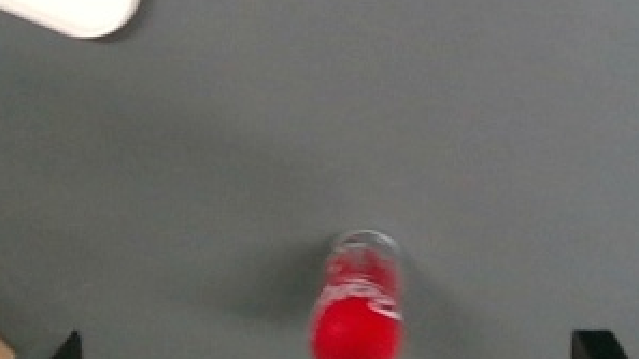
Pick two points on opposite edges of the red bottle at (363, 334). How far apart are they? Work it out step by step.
Real span ≈ 5.5 cm
Edges: (310, 334), (403, 334)
Span in the image = 403 - 310 = 93 px
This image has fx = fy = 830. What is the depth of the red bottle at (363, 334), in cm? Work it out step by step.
Distance from the camera = focal length × real span / span in the image = 830 × 5.5 / 93 = 49.1 cm
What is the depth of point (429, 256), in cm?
58.9
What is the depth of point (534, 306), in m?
0.594
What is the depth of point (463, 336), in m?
0.599
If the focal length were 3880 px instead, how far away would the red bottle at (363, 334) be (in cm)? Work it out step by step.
Distance from the camera = focal length × real span / span in the image = 3880 × 5.5 / 93 = 229.5 cm
